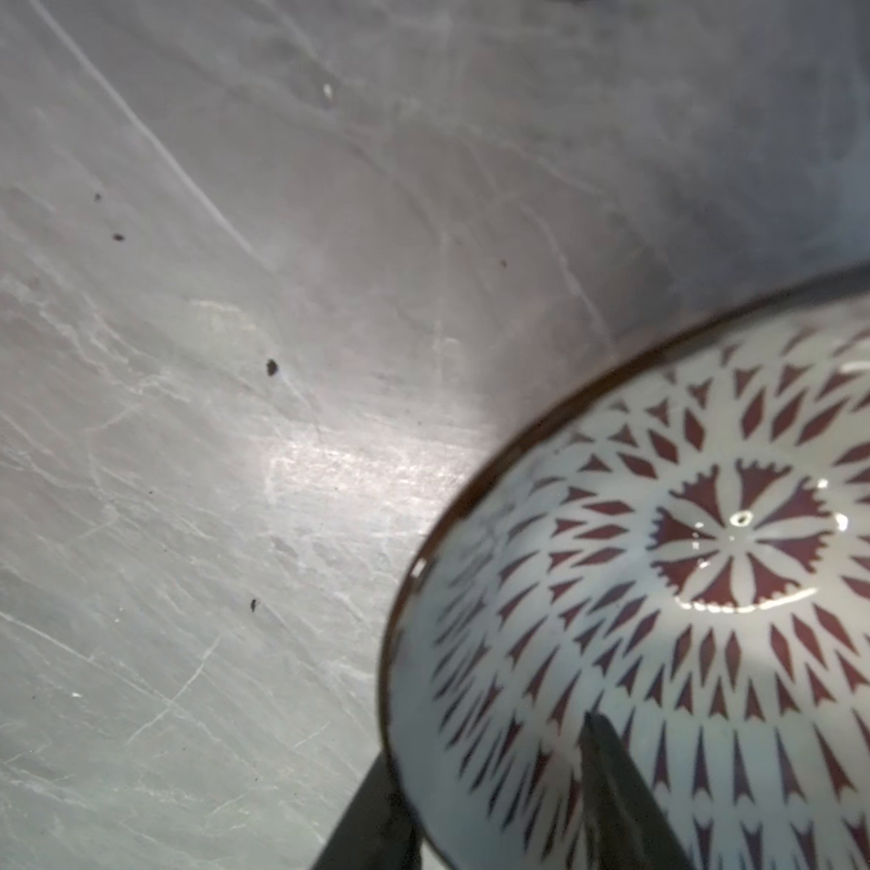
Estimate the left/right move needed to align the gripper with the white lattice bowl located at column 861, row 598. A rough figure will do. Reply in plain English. The left-right offset of the white lattice bowl located at column 861, row 598 with respect to the end effector is 0.07m right.
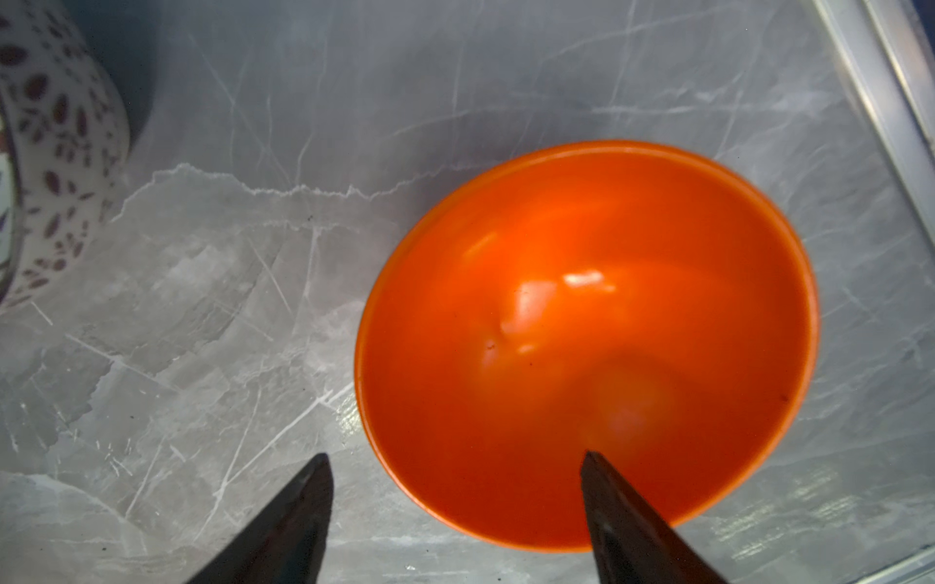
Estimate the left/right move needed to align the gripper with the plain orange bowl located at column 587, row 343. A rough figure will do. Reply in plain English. The left-right offset of the plain orange bowl located at column 587, row 343 with respect to the end effector is 0.05m right.
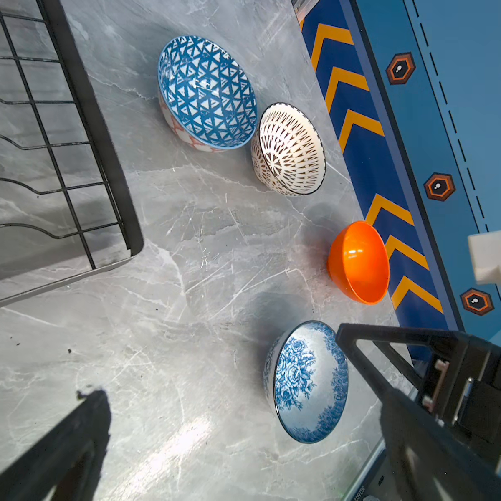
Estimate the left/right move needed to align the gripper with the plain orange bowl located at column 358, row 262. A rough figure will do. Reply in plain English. The left-right offset of the plain orange bowl located at column 358, row 262 with respect to the end effector is 0.18m right.
